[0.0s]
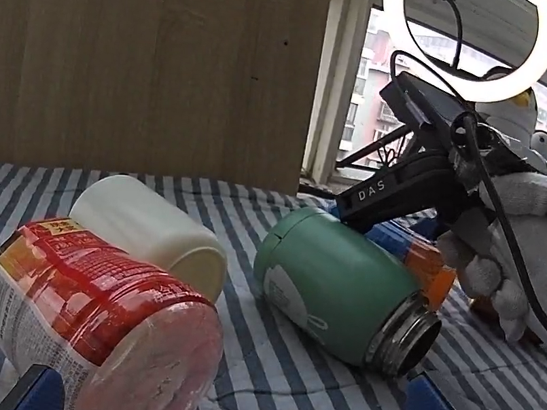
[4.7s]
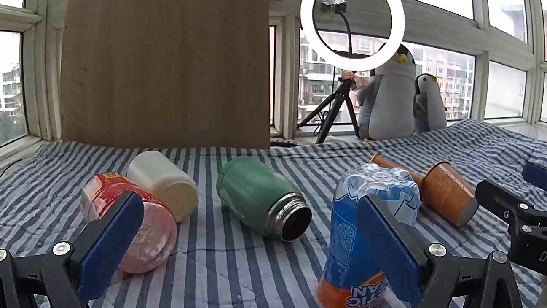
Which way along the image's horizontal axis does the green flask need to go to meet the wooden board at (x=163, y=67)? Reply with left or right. left
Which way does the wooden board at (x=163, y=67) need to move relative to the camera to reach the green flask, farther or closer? closer
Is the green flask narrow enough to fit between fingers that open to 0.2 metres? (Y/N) Y.
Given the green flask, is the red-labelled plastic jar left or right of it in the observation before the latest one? left
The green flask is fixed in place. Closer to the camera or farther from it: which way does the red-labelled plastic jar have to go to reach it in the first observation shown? farther
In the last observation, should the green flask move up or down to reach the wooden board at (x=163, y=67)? up
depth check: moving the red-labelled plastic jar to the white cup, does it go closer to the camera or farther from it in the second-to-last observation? farther
